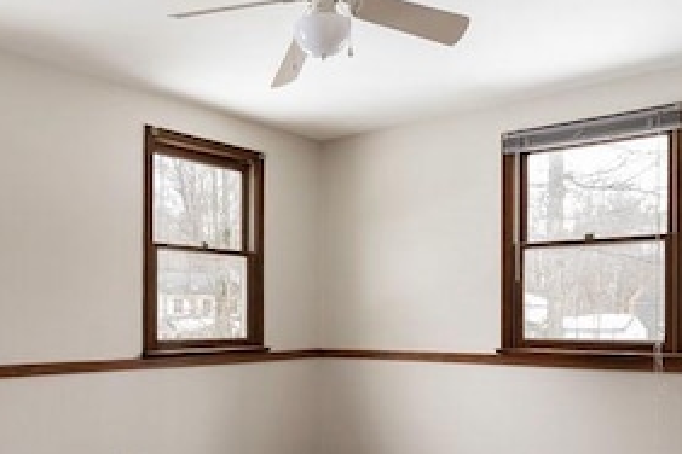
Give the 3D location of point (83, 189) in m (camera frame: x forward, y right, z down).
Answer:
(3.71, -1.31, -0.18)

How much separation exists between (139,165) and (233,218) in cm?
82

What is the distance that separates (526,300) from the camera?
4335 mm

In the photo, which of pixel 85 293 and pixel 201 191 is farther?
pixel 201 191

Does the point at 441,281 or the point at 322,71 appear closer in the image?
the point at 322,71

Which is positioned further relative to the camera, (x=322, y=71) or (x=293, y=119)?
(x=293, y=119)

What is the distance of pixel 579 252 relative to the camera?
4183 millimetres

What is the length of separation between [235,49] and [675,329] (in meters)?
2.51

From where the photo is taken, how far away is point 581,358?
4030 millimetres

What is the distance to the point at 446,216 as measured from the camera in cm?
466

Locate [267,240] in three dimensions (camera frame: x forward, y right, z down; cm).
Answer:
(480, -48, 10)

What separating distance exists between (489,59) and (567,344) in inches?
61.8

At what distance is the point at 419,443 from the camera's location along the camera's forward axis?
15.1 feet

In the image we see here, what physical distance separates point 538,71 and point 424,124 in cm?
97

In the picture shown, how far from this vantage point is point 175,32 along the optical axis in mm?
3302

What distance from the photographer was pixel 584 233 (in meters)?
4.18

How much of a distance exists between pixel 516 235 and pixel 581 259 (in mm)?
391

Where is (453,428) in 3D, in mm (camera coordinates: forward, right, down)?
(4463, 669, 1224)

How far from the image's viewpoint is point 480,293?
447 cm

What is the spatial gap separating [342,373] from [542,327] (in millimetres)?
1415

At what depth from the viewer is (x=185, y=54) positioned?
3.56 m
